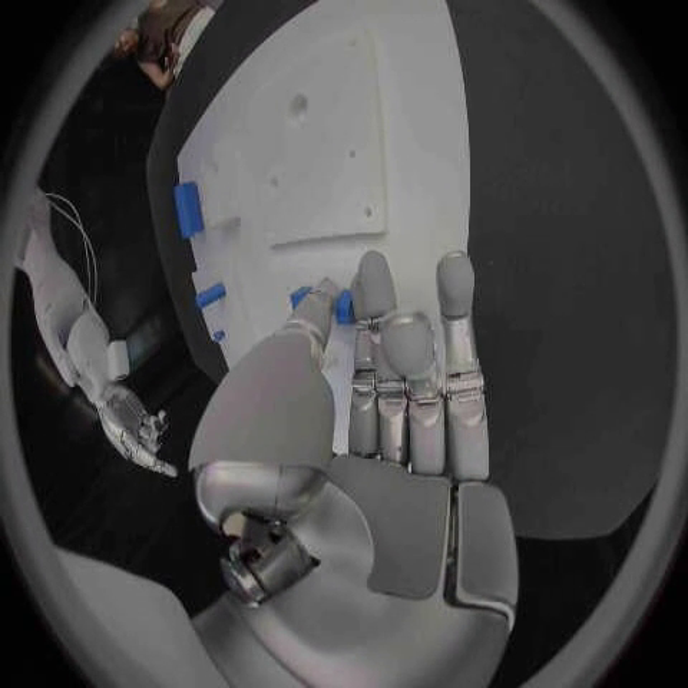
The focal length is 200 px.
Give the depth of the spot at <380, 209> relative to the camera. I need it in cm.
10.4 cm
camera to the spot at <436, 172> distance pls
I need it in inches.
3.4 in
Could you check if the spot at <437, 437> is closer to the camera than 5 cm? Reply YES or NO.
NO
